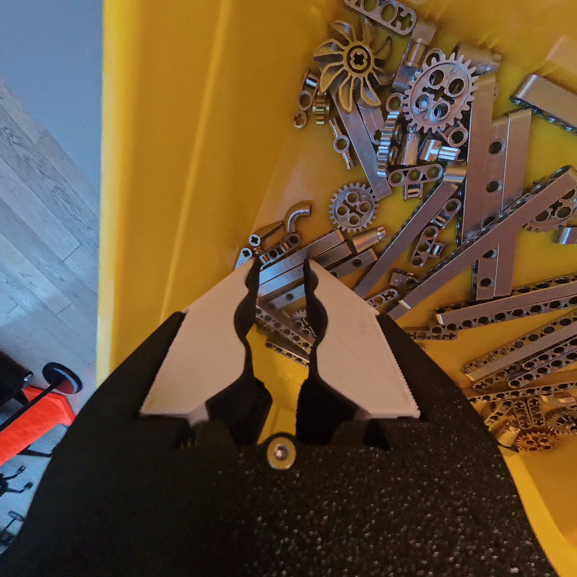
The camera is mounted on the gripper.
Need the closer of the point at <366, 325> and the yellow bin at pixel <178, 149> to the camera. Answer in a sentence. The yellow bin at pixel <178, 149> is the nearer one.
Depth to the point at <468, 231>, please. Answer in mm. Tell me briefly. Close to 127 mm.
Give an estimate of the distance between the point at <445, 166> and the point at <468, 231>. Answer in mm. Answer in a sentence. I get 34 mm.
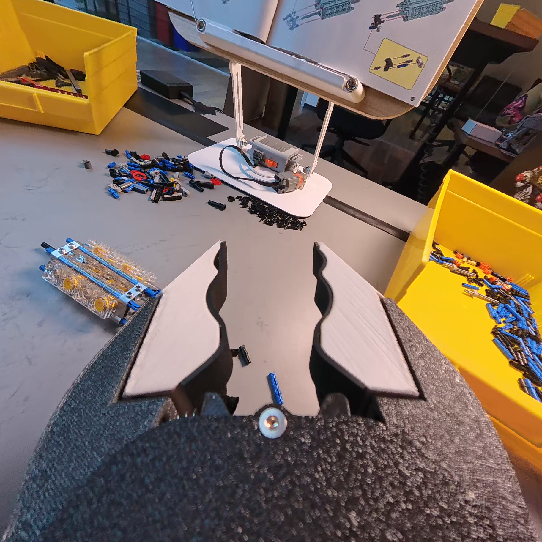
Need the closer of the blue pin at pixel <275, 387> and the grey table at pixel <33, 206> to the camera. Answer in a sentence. The blue pin is the nearer one.
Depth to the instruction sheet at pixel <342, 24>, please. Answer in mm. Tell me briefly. Close to 242 mm.
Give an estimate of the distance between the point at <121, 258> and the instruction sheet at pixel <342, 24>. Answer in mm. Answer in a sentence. I get 316 mm.
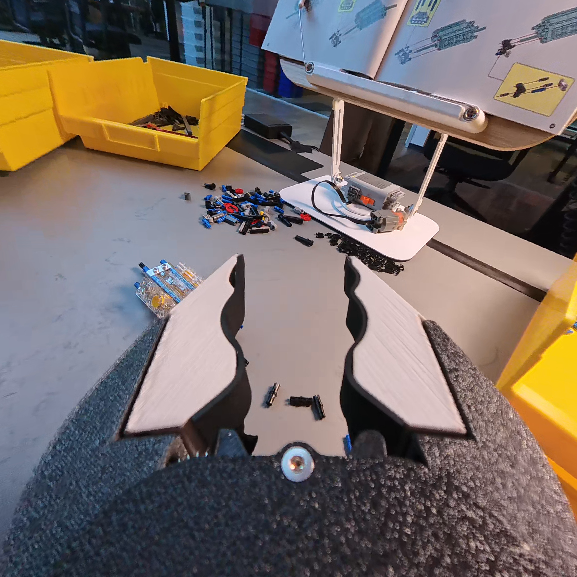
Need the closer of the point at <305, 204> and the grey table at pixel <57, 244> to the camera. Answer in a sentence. The grey table at pixel <57, 244> is the nearer one.
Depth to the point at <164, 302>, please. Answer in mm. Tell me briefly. Close to 217 mm.
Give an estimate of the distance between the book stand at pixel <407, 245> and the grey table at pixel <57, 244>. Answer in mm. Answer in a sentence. I get 404 mm.
